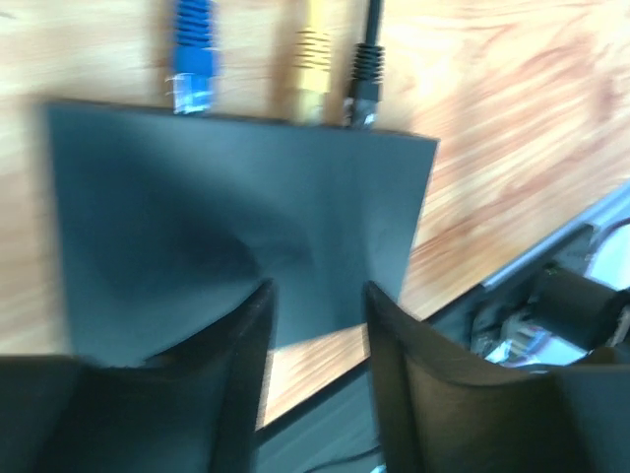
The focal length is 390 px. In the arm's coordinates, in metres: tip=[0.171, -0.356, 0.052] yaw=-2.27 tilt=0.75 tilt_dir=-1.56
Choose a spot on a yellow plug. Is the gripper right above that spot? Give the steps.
Yellow plug: pixel (311, 66)
Going straight down, the gripper lands at: (294, 273)
Offset right in the picture ~ 0.013 m
Offset up in the picture ~ 0.080 m
Picture right, in the arm's axes = (cos(yaw), sin(yaw)) = (cos(-2.27), sin(-2.27)) = (-0.644, -0.765)
Picture up, in the arm's axes = (-sin(yaw), cos(yaw)) = (0.765, -0.644)
Move = offset right * picture right + offset up * picture up = 0.013 * (-0.644, -0.765) + 0.080 * (0.765, -0.644) = (0.053, -0.061) m
Goal = tip + move = (0.171, -0.356) + (0.053, -0.061) = (0.224, -0.417) m
Distance to move = sqrt(0.053**2 + (-0.061)**2) = 0.081 m
Lined up (within 0.02 m)? 0.081 >= 0.02, so no
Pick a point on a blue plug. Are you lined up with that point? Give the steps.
Blue plug: pixel (195, 68)
Going straight down, the gripper lands at: (294, 273)
Offset right in the picture ~ -0.031 m
Offset up in the picture ~ 0.080 m
Picture right, in the arm's axes = (cos(yaw), sin(yaw)) = (cos(-2.27), sin(-2.27)) = (-0.644, -0.765)
Picture up, in the arm's axes = (-sin(yaw), cos(yaw)) = (0.765, -0.644)
Move = offset right * picture right + offset up * picture up = -0.031 * (-0.644, -0.765) + 0.080 * (0.765, -0.644) = (0.081, -0.028) m
Goal = tip + move = (0.171, -0.356) + (0.081, -0.028) = (0.252, -0.384) m
Distance to move = sqrt(0.081**2 + (-0.028)**2) = 0.086 m
Lined up (within 0.02 m)? 0.086 >= 0.02, so no
